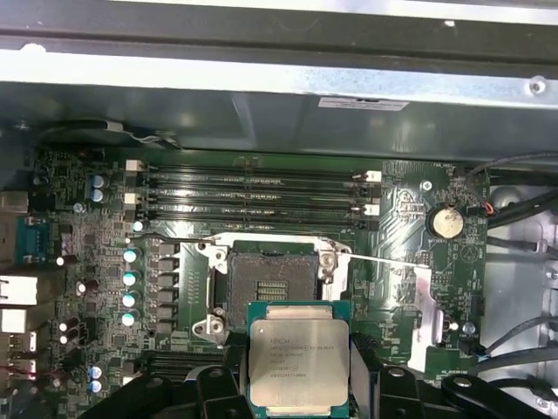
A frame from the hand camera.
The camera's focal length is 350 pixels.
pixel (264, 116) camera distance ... 143 millimetres
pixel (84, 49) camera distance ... 77 millimetres
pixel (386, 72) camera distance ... 79 millimetres
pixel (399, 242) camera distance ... 231 millimetres
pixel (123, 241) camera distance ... 229 millimetres
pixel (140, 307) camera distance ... 230 millimetres
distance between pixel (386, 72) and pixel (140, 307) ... 213 millimetres
